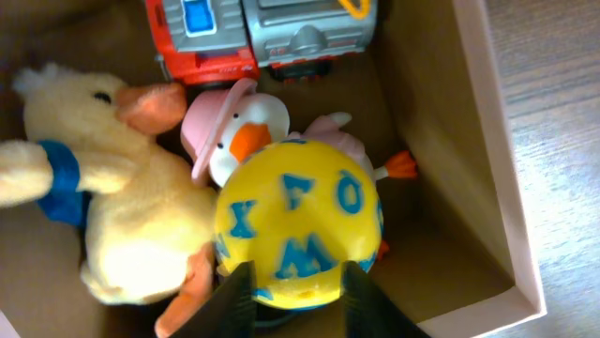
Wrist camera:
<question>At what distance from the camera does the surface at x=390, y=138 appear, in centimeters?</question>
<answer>19 cm</answer>
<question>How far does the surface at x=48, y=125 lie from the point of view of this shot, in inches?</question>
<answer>5 in</answer>
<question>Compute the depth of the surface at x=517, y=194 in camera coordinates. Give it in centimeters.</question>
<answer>10 cm</answer>
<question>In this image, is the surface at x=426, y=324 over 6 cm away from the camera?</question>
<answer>yep</answer>
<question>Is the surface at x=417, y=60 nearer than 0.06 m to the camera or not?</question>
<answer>nope</answer>
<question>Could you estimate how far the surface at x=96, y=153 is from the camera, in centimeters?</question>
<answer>13 cm</answer>
